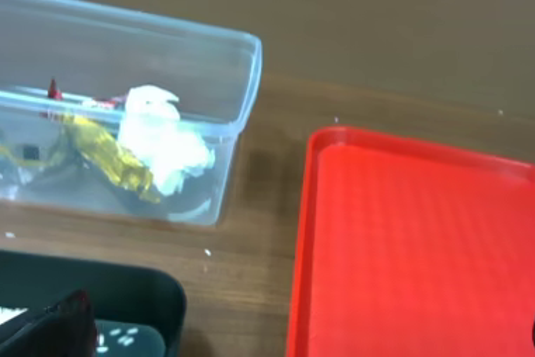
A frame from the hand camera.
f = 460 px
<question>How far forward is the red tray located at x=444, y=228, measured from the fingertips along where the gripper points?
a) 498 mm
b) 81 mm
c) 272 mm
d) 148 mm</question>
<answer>c</answer>
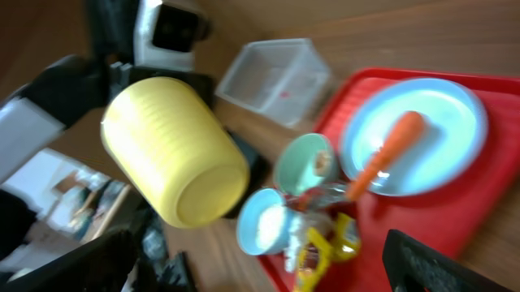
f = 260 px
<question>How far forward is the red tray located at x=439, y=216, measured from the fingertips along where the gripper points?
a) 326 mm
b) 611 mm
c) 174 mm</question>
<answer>c</answer>
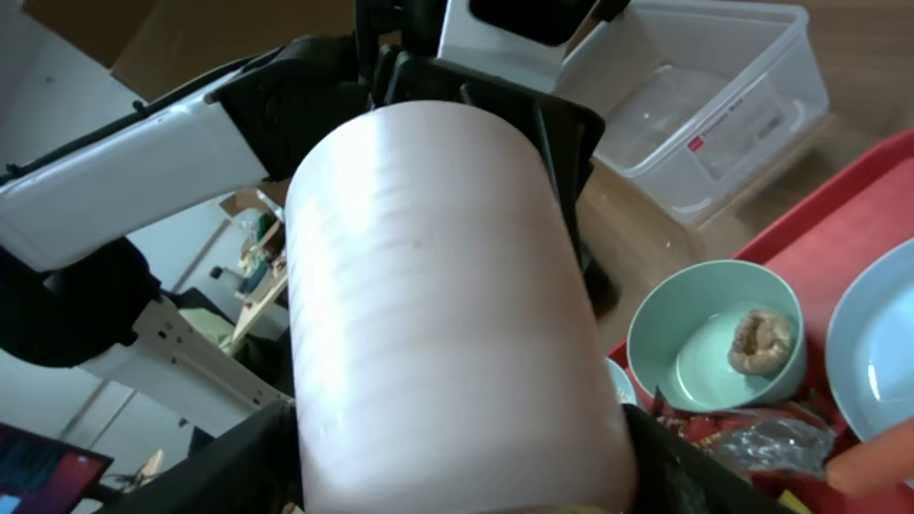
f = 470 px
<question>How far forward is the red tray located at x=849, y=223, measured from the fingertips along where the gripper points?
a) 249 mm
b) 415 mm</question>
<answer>a</answer>
